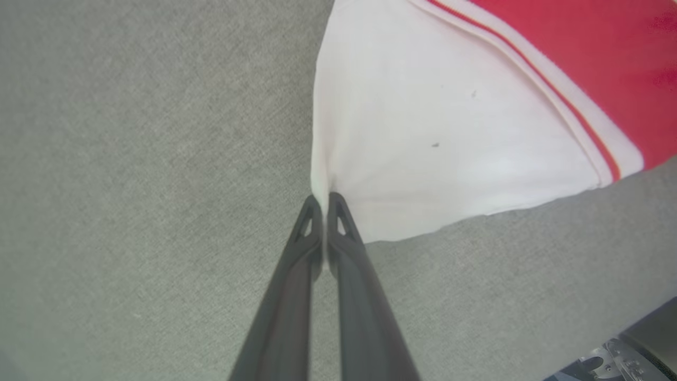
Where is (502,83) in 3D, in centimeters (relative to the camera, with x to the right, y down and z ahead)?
(8.4, -5.1, 12.9)

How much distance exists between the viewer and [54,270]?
18.2 cm

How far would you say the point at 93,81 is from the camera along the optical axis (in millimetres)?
158

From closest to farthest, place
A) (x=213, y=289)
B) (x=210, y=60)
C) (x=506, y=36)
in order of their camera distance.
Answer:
(x=506, y=36) → (x=210, y=60) → (x=213, y=289)

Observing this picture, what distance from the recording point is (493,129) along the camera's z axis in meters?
0.132

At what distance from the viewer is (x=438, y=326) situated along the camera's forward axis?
16.4cm

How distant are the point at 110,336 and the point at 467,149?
27.8 cm

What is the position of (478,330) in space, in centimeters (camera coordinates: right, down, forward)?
(9.2, 9.6, 16.5)

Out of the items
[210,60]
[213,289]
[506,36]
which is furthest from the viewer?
[213,289]

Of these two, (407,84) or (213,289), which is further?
(213,289)

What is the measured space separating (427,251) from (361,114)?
88mm

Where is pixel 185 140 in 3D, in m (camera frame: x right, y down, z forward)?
(-0.090, -0.026, 0.154)

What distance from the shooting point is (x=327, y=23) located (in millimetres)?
136

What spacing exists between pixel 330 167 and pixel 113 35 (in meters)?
0.161

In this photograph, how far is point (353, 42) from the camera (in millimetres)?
130

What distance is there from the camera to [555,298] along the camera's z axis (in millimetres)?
159

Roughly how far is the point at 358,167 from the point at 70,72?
0.651ft

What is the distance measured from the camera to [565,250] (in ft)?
0.495

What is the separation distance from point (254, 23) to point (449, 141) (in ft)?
0.406

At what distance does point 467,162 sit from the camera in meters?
0.135

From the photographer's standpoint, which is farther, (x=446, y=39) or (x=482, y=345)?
(x=482, y=345)

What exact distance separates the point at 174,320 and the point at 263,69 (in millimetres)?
177

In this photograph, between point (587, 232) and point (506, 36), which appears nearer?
point (506, 36)
